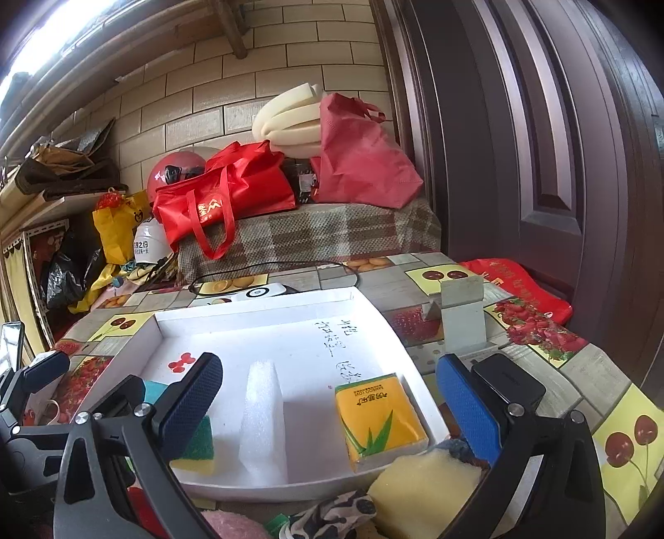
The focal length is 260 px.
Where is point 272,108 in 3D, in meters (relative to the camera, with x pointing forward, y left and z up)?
(0.583, 0.159, 0.482)

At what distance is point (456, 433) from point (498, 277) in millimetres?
534

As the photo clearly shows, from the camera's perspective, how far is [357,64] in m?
0.76

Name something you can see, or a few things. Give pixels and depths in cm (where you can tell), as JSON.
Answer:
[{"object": "big yellow sponge block", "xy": [423, 494]}, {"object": "spotted cloth", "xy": [332, 518]}, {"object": "yellow tissue pack", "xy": [380, 419], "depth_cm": 15.0}, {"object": "fruit-pattern tablecloth", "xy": [415, 286], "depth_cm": 40.1}, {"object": "red bag", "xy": [220, 199], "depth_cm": 56.4}, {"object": "white foam strip", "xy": [264, 419], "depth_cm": 13.3}]

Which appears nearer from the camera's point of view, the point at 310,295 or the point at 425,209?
the point at 310,295

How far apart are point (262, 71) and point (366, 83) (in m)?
0.42

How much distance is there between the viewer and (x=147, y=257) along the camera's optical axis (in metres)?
0.68

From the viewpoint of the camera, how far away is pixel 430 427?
137 mm

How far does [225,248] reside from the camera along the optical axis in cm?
59.2

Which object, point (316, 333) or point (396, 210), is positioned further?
point (396, 210)

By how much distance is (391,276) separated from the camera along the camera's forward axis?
451mm

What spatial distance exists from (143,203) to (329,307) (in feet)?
2.85

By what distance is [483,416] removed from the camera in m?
0.06

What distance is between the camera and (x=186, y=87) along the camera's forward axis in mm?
707

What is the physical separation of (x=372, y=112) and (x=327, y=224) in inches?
20.08

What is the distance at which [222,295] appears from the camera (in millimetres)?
465

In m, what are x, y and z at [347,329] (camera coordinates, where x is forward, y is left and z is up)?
(0.308, -0.022, -0.059)

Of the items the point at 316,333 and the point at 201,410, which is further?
the point at 316,333
